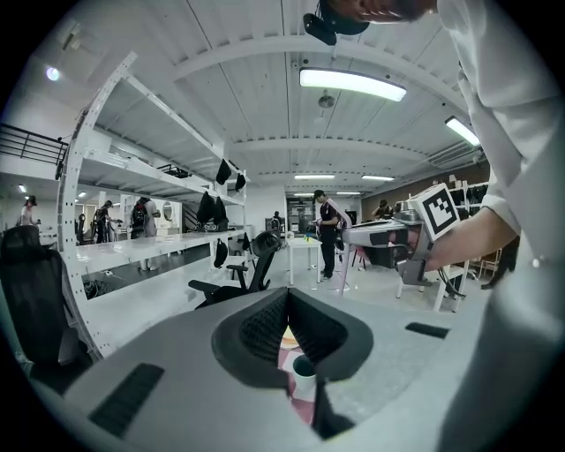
How far away does the point at x=365, y=119 sit from the point where this was shot?
about 171 cm
How far off is the point at x=281, y=101 from whoever took this picture?
about 150 cm
The point at x=306, y=104 — depth?
about 156 cm
Depth of the point at x=196, y=252 from the viewer?
about 349 cm
Measured from the camera, is the point at x=306, y=209 farther than the point at x=267, y=101? Reply YES or NO.
YES
Not the pixel distance, the real one: how far is the point at x=373, y=147 from the point at x=306, y=209?
about 280 cm
Next, the distance between the point at x=365, y=119 and the point at x=196, y=252.
about 510 cm
depth of the point at x=373, y=147
about 238 cm
